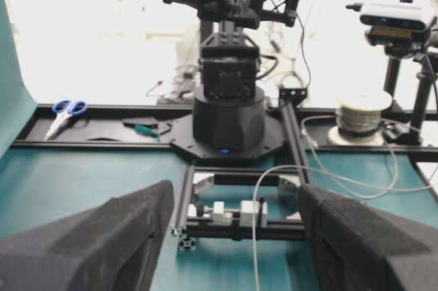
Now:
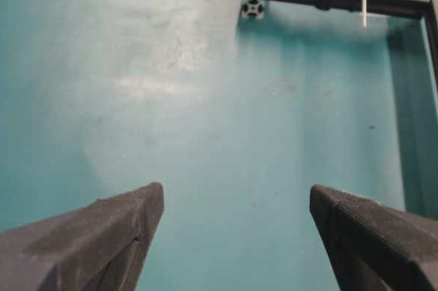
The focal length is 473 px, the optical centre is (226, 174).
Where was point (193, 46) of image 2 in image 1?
hidden
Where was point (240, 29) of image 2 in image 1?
[178, 259]
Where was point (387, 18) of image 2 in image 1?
[285, 242]
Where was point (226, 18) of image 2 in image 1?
[169, 252]
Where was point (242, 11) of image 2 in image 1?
[179, 246]
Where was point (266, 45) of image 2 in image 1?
[198, 270]
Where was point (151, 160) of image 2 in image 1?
out of view
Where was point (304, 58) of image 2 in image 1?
[226, 278]
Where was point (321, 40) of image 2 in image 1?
[238, 262]
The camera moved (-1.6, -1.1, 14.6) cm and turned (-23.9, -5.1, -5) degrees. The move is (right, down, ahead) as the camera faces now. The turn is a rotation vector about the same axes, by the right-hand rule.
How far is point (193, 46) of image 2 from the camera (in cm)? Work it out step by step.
In image 1: hidden, so can't triangulate
Depth: about 40.4 cm
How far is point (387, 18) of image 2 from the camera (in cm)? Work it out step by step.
In image 1: (285, 242)
Lens distortion: small
Without the rotation = (285, 242) rotated by (23.9, 5.1, 5) degrees = (334, 48)
Disparity in x = 334 - 387 = -53 px
Pixels from centre = 334 - 226 = 108 px
Depth = (focal length * move right - pixels from centre * move ahead) / disparity = (473 * (-1.6) - 108 * 14.6) / (-53) = (-756.8 - 1576.8) / (-53) = -2333.6 / (-53) = 44.0 cm
